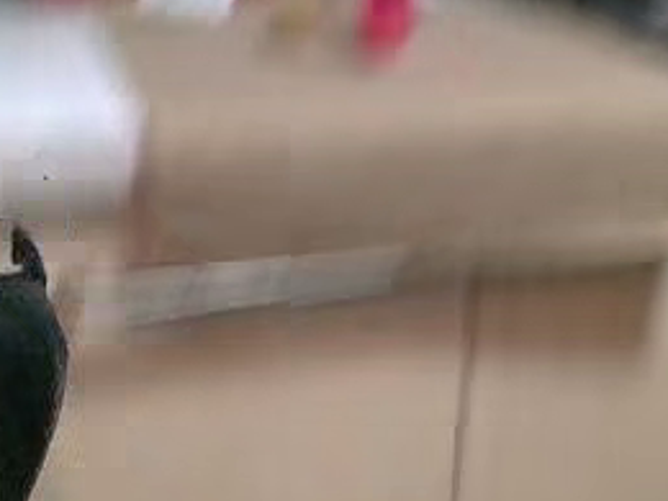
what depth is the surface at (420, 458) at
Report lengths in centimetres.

Maybe 64.0 cm.

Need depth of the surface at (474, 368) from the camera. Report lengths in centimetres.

About 62.4 cm.

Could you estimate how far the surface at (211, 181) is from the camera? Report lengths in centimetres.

I'd estimate 49.1 cm.

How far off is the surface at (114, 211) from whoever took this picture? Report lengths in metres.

It's roughly 0.492 m from the lens.

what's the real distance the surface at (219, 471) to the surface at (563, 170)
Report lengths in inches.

Close to 9.9 in.

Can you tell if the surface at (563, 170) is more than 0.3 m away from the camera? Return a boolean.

true

